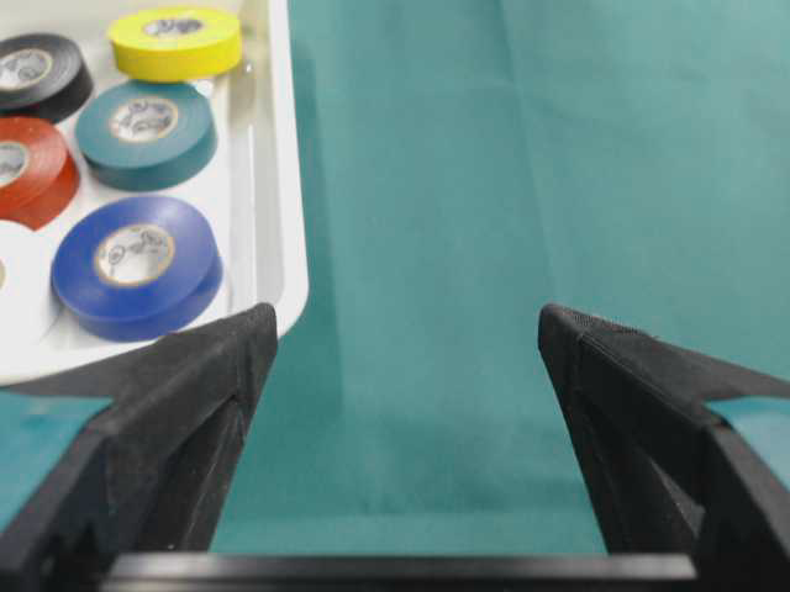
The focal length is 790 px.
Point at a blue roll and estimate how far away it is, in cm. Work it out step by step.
Pixel: (138, 265)
Endpoints: (59, 297), (214, 241)
Size in pixels = √((214 − 59)² + (297 − 241)²) = 165 px
True size ≈ 7.3 cm
Distance from the camera = focal length × true size ÷ size in pixels = 790 × 7.3 ÷ 165 = 35.0 cm
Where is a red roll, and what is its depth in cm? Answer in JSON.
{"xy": [40, 175], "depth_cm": 40.2}
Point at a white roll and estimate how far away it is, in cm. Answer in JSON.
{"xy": [29, 302], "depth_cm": 35.2}
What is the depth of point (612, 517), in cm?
12.7
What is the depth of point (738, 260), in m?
0.376
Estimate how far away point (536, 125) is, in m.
0.439
